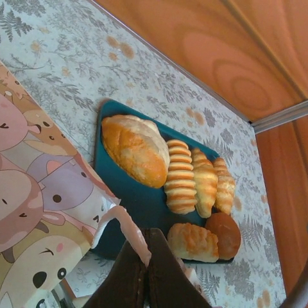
Depth check: which is nearer the camera, the round dark bun @ [223, 234] or the small loaf-shaped roll @ [191, 241]?
=> the small loaf-shaped roll
depth from camera for the teal rectangular tray @ [127, 199]
=> roughly 41.3 centimetres
Give me the depth of the oval loaf @ [137, 149].
=> roughly 39.3 centimetres
Based on this photo, what's the distance between pixel [99, 81] and the teal rectangular tray @ [127, 199]?
=> roughly 22.3 centimetres
